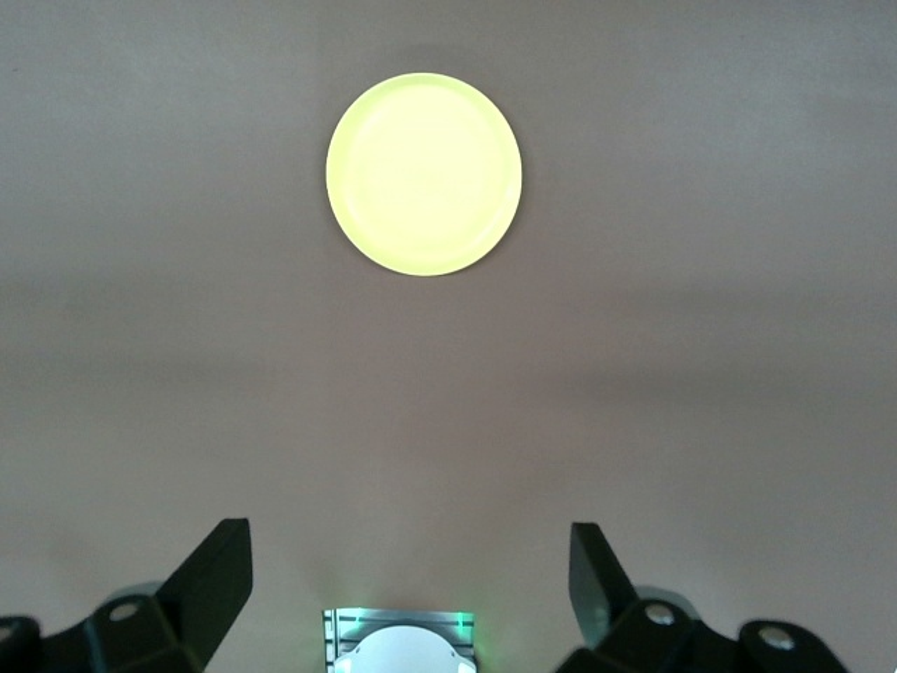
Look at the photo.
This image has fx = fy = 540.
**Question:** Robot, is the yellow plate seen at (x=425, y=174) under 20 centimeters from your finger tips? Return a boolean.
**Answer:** false

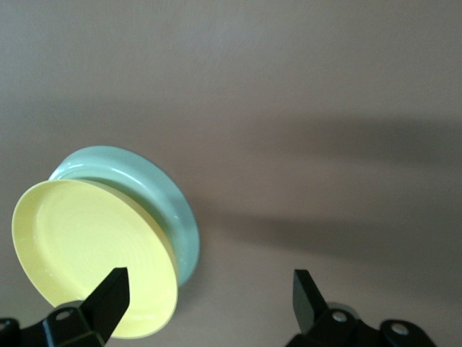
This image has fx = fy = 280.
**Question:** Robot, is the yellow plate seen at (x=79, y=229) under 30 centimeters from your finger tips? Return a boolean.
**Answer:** true

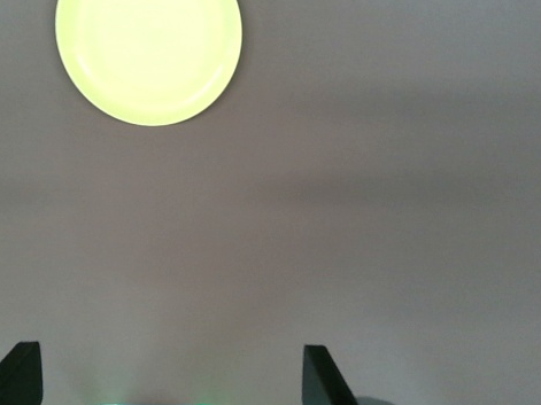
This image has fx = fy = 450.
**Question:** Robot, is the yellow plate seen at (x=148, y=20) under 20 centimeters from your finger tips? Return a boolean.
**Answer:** false

